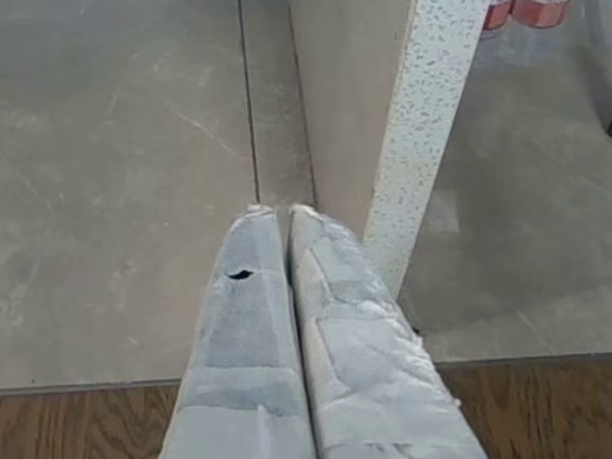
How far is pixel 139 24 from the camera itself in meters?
1.024

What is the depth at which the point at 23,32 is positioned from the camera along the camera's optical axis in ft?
3.303

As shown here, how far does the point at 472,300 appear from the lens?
0.837 m

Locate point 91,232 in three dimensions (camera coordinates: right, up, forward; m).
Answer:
(-0.226, -0.004, 0.849)

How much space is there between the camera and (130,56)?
3.254 ft

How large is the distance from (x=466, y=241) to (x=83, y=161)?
1.366 ft

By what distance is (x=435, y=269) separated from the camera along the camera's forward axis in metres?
0.853

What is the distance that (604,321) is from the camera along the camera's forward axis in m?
0.835

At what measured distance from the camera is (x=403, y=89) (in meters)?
0.500

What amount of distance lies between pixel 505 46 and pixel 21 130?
562 mm

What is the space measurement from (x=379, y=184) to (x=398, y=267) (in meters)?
0.117

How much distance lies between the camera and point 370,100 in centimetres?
57.0

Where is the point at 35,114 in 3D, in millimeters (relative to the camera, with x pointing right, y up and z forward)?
(-313, 132, 934)

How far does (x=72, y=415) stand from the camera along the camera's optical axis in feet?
2.406

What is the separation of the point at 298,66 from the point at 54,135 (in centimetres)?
29.0

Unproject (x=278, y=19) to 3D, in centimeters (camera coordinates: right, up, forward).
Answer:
(-3.8, 25.6, 104.2)

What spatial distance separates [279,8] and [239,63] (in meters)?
0.106
